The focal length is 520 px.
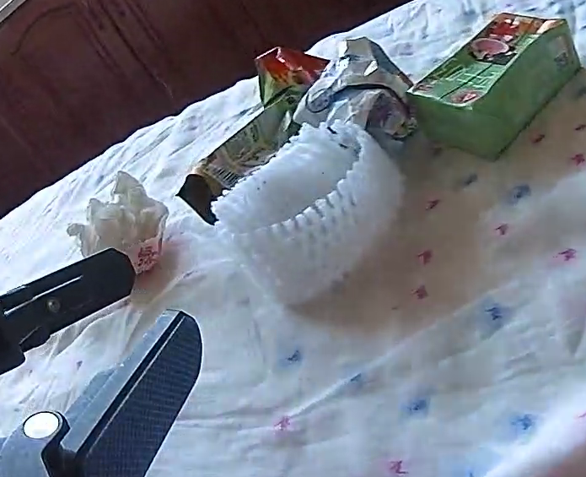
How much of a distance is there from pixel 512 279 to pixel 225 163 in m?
0.157

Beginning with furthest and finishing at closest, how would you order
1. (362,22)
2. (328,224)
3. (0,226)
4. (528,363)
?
(362,22) → (0,226) → (328,224) → (528,363)

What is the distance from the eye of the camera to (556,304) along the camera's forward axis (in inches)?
6.48

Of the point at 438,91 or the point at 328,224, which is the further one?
the point at 438,91

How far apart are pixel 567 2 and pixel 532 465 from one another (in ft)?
0.960

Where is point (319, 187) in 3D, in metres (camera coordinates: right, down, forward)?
(0.011, -0.022, 0.226)

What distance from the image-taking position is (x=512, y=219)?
0.199m

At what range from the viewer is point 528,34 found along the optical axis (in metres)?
0.240

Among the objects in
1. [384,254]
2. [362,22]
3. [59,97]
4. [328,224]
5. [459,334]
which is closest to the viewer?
[459,334]

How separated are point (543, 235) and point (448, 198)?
0.177 feet

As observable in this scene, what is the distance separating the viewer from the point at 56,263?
45.7 cm

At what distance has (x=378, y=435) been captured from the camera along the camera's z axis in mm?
176

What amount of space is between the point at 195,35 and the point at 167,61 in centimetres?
11.1

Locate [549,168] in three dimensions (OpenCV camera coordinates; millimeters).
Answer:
(111, -29, 206)

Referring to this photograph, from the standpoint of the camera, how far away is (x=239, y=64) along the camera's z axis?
1514 millimetres

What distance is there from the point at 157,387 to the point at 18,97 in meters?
1.569

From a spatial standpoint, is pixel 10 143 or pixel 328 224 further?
pixel 10 143

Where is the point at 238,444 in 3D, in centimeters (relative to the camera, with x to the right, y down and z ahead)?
(-2.7, 8.8, 21.1)

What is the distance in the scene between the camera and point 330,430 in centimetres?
18.9

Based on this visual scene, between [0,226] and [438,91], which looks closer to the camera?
[438,91]

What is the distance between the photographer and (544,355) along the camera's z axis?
15.6 cm

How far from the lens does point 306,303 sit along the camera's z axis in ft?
0.802

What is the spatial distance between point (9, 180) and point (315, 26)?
108.7cm
